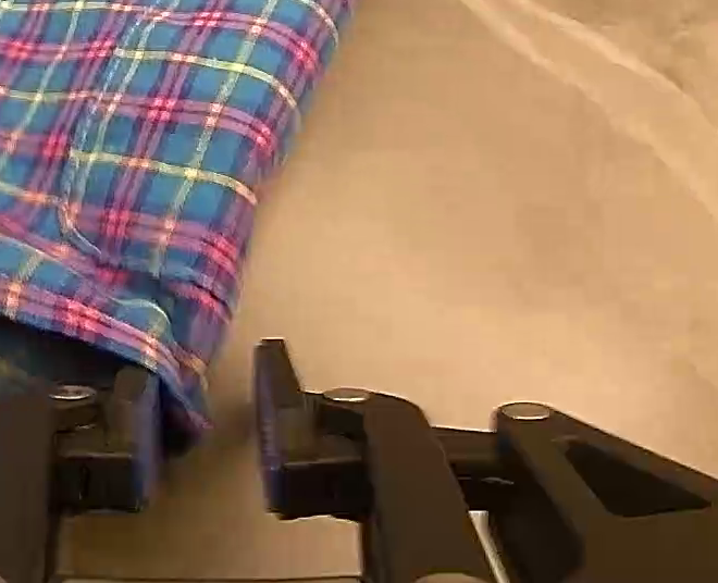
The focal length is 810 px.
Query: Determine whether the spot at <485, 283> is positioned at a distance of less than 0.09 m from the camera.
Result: No.
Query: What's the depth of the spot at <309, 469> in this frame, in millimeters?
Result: 94
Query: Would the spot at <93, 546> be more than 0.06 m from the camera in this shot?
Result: Yes.
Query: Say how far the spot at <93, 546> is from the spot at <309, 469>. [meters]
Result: 0.06
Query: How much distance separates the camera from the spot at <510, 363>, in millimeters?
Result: 202
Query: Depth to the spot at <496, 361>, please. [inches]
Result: 8
